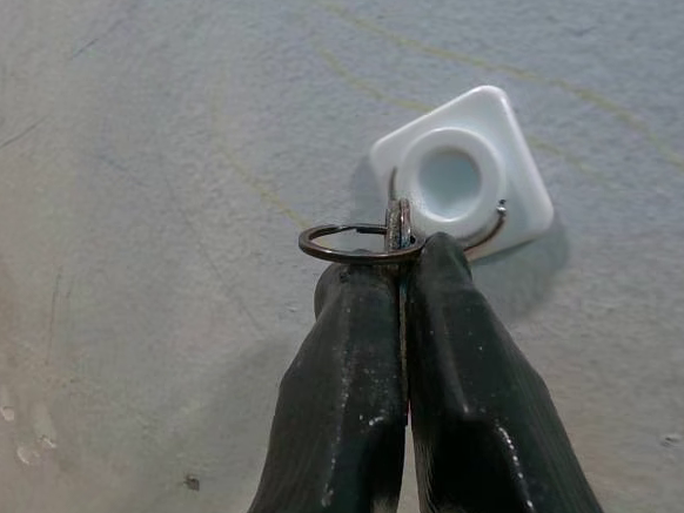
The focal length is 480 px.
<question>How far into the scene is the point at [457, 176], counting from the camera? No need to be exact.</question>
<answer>About 12cm</answer>
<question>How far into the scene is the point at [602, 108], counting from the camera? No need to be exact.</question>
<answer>About 10cm</answer>
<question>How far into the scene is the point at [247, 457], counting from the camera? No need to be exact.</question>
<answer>About 18cm</answer>
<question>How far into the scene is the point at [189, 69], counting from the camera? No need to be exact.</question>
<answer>About 17cm</answer>
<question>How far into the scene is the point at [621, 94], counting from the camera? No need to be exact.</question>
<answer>About 10cm</answer>
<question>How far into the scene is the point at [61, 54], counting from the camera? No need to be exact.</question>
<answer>About 21cm</answer>
